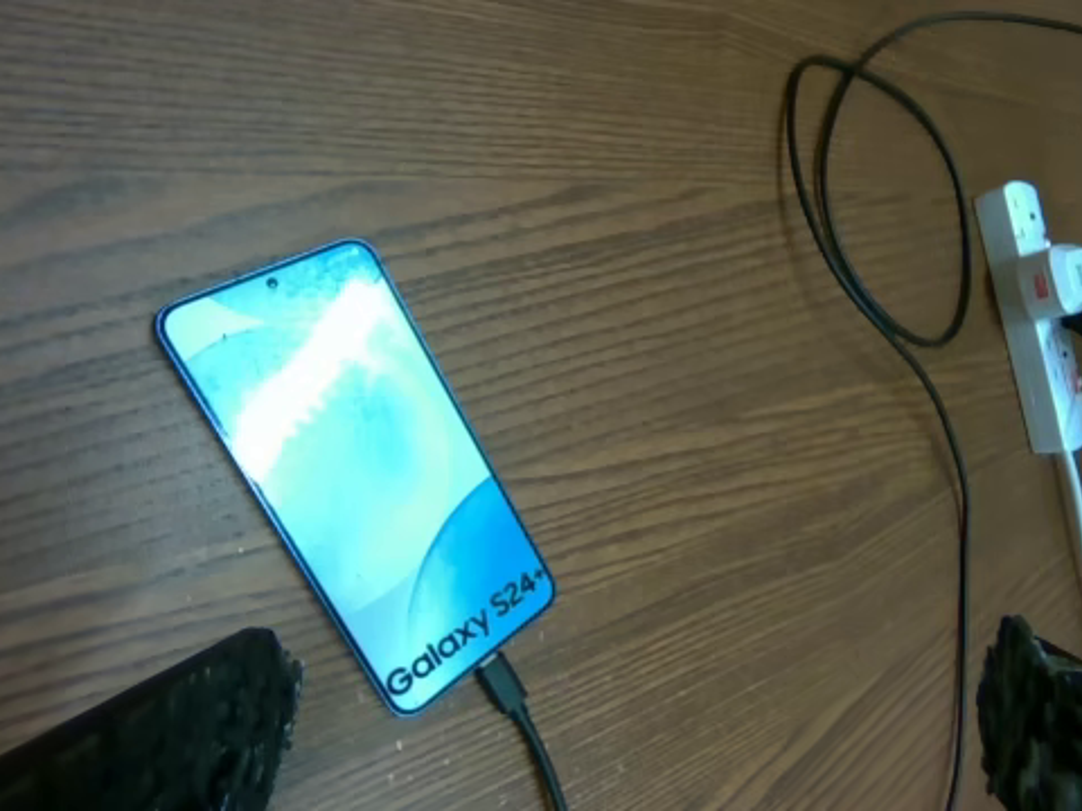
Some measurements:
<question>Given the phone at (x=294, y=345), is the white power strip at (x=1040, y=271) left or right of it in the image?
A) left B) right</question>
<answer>B</answer>
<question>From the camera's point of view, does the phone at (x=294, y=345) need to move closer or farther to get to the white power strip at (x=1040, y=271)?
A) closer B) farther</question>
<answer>B</answer>
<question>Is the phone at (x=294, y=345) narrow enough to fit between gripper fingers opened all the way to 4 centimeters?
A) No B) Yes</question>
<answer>A</answer>
